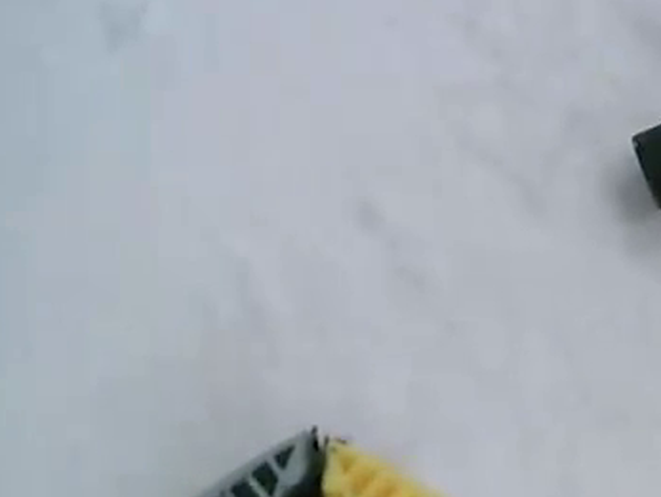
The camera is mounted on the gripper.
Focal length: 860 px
From the viewpoint of this photo, point (185, 459) is 9.2 inches away.
By my estimate, point (557, 240) is 7.8 inches from the camera.
From the lens, point (355, 288) is about 8.7 inches away.
A string stretched from point (185, 459) to point (418, 288) would measure 3.1 inches.
The z-distance from the camera to point (543, 73) is 8.4 inches.
The depth of point (418, 288) is 8.3 inches.
The image puts point (479, 416) at a depth of 7.6 inches.
A string stretched from point (543, 73) to point (458, 208) would measure 1.6 inches.
